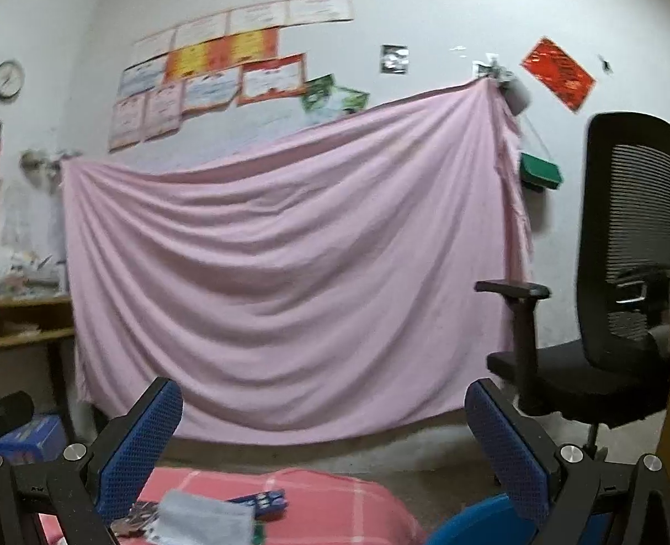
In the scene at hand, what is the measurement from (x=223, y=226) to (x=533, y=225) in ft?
3.475

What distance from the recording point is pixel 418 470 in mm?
1045

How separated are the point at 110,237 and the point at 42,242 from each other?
511 millimetres

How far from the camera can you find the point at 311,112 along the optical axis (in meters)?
1.119

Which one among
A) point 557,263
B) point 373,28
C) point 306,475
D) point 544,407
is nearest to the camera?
point 306,475

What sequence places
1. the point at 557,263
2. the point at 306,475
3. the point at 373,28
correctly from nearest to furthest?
the point at 306,475, the point at 557,263, the point at 373,28

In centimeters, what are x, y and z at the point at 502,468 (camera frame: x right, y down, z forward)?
(4.8, 5.5, 7.6)

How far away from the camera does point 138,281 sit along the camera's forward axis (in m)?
1.068

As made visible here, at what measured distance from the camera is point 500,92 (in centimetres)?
99.8

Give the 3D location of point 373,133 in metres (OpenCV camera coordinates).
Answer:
(0.133, -0.464, 1.063)

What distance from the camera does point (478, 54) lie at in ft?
3.547

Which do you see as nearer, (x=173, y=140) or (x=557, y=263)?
(x=557, y=263)

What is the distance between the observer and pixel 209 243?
3.463ft

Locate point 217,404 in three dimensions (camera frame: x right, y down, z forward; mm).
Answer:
(-391, 442, 1030)

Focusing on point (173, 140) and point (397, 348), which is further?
point (173, 140)

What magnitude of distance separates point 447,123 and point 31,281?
5.368ft

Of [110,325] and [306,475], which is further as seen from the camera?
[110,325]

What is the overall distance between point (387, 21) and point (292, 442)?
1.653 metres

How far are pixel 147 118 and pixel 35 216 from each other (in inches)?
28.03

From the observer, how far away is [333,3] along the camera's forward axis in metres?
1.136

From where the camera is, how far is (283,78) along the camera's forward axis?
113.3 centimetres

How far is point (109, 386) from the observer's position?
1017 millimetres

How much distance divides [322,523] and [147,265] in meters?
1.072
